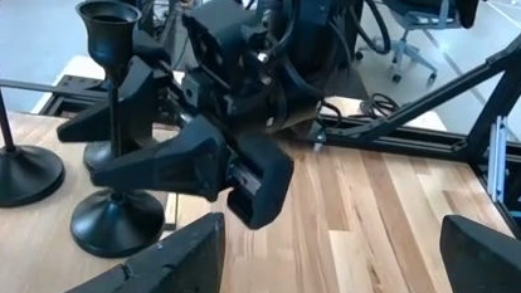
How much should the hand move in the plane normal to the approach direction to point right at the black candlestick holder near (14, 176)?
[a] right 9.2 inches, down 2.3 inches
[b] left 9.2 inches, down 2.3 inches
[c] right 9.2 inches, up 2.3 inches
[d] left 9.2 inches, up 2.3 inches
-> [b] left 9.2 inches, down 2.3 inches
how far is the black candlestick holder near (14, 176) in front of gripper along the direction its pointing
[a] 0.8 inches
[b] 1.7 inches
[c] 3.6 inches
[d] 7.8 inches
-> [d] 7.8 inches
